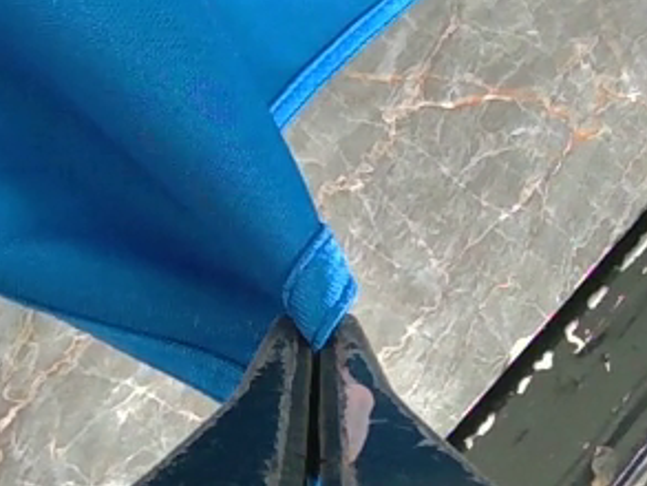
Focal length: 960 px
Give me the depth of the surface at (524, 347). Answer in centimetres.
That's 35.2 centimetres.
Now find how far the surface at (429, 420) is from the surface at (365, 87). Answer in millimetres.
I'd say 117 millimetres.
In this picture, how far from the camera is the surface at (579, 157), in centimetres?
Roughly 36.0 centimetres.
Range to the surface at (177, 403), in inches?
Approximately 11.7 inches.
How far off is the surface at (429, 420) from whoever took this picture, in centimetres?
The surface at (429, 420) sits about 33.3 centimetres away.
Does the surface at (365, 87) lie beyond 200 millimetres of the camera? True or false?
True
